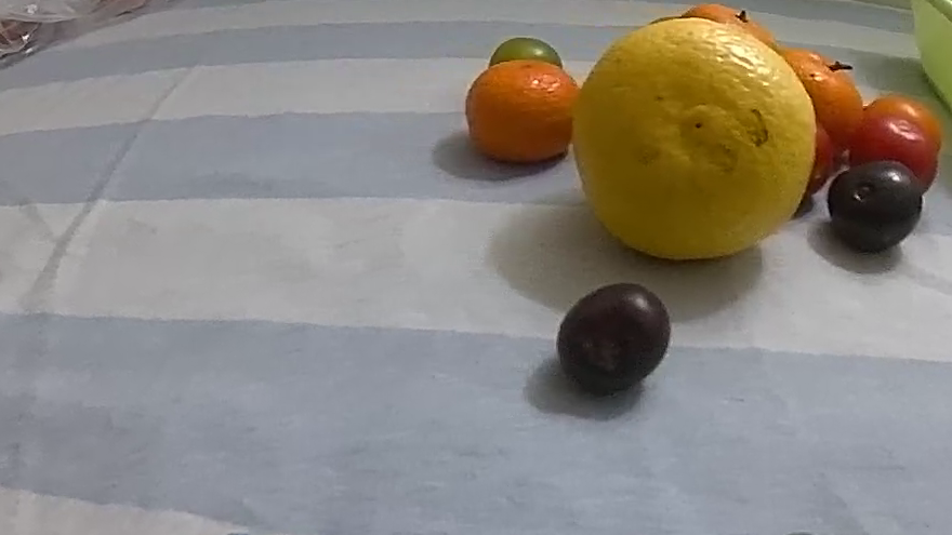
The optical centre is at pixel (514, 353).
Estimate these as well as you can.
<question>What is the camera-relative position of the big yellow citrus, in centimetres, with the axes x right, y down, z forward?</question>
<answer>(4.0, -5.3, 18.8)</answer>
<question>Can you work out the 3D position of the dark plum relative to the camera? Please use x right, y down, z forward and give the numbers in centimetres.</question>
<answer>(9.9, -4.4, 21.5)</answer>
